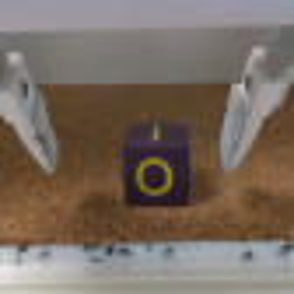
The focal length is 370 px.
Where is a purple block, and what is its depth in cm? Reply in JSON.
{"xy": [155, 173], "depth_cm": 18.3}
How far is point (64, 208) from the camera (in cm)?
19.7
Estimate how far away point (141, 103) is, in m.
0.365
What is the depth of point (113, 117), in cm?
32.8
